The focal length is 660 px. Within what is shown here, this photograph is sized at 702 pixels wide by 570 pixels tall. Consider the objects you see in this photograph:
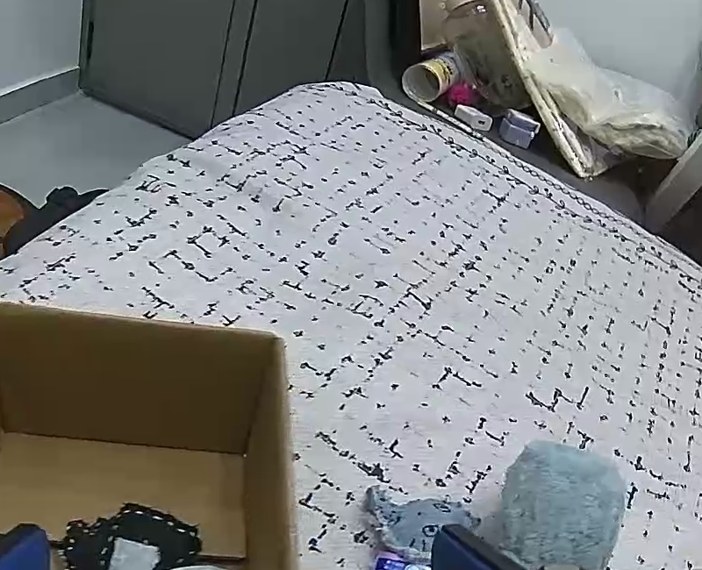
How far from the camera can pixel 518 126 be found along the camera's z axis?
0.919 meters

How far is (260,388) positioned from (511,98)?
774 mm

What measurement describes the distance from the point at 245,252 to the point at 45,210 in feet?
2.557

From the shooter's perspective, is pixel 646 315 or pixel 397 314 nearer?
pixel 397 314

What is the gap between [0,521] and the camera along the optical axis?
27.8cm

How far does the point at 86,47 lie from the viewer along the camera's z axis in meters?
1.609

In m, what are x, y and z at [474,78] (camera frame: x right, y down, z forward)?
(0.203, -0.331, 0.999)

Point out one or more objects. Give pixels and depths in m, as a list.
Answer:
- cardboard box (276,495): 0.257 m

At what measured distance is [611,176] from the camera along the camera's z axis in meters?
0.960

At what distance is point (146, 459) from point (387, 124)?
1.764 ft

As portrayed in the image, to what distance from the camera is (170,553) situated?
0.914 ft

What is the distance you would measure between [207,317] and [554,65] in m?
0.724

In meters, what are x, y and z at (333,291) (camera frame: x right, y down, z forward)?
(-0.014, 0.005, 0.497)

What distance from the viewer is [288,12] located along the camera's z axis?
1.349 metres

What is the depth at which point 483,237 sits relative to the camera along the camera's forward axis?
2.047ft

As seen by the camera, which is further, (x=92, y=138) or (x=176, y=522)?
(x=92, y=138)

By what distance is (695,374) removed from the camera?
54.5 centimetres
